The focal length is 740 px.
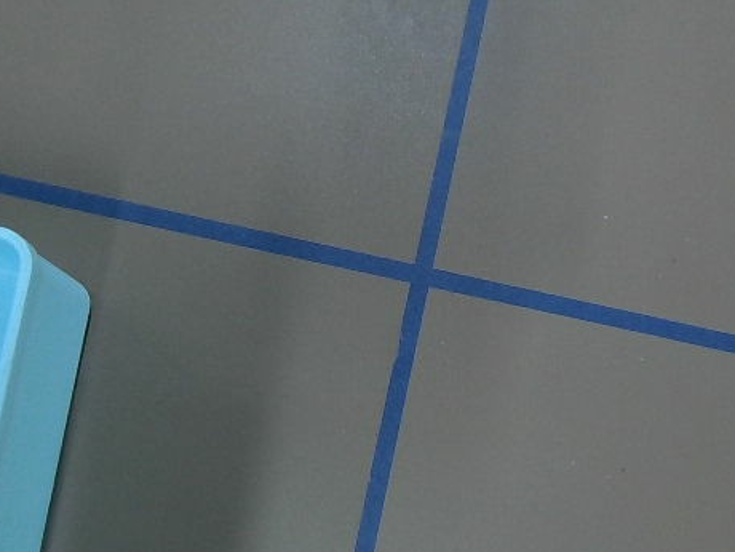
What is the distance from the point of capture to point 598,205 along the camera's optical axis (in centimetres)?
40.8

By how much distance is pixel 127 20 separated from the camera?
405 millimetres

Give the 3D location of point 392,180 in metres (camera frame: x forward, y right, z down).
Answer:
(0.403, 0.014, -0.052)

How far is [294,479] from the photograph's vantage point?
38.0cm

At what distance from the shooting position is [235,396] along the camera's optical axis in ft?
1.259

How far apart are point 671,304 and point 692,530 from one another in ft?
0.401

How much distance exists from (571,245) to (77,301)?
258mm

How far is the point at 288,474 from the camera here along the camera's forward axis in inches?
14.97

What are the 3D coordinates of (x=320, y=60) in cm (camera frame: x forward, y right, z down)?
(40.9, -2.6, -11.8)

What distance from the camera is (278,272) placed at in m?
0.393

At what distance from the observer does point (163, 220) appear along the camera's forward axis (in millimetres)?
393

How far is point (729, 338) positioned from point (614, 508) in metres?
0.114

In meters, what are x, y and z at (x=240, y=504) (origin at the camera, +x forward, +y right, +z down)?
(0.377, -0.065, 0.118)

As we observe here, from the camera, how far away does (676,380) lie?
0.398 m

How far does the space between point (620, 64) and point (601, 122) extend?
0.036 metres

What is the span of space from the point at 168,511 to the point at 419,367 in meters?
0.148

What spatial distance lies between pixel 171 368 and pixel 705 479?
292 millimetres

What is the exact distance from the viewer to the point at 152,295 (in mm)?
388
